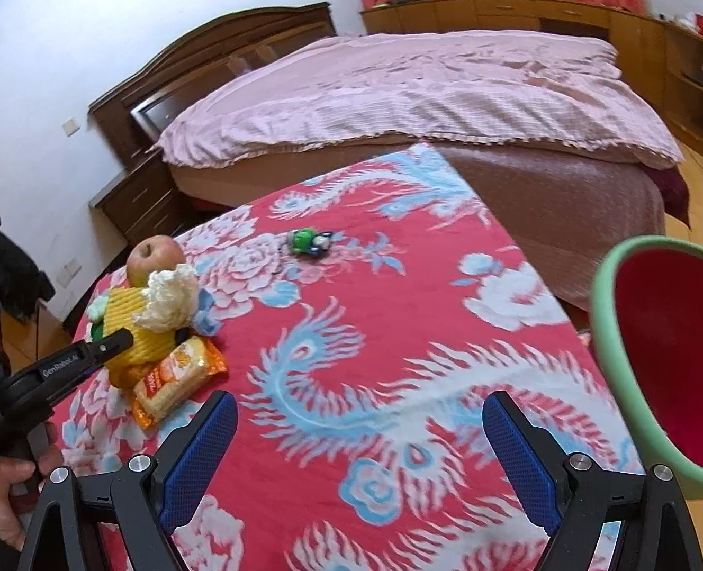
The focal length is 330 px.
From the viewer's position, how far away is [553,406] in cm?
14.5

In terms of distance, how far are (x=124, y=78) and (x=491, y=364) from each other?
2171 mm

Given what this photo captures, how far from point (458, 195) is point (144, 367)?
12.82 inches

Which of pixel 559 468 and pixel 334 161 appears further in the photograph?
pixel 334 161

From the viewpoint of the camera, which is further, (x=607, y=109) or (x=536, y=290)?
(x=607, y=109)

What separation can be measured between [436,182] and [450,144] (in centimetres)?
34.1

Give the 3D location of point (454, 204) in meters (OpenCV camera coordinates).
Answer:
(0.094, -0.076, 0.285)

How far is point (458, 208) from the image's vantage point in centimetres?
27.9

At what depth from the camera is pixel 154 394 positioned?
210 mm

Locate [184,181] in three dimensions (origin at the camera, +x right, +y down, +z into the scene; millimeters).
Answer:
(-805, -510, 1379)

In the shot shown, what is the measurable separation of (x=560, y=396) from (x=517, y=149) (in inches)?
20.22

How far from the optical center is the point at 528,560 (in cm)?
9.5

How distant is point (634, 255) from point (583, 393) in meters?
0.168

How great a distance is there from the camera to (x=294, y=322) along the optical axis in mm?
244

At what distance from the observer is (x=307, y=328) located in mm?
236

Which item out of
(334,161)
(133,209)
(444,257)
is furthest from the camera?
(133,209)

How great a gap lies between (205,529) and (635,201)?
2.341 ft

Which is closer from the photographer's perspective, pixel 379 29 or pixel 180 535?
pixel 180 535

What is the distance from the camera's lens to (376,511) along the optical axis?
13.8 centimetres

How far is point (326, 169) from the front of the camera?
81.1cm

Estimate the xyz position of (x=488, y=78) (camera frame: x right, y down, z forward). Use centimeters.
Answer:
(35.0, -54.9, 67.8)

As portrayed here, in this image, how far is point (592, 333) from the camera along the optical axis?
179 mm

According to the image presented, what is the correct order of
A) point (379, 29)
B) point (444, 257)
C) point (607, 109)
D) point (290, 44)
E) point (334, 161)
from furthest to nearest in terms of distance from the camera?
point (379, 29)
point (290, 44)
point (334, 161)
point (607, 109)
point (444, 257)
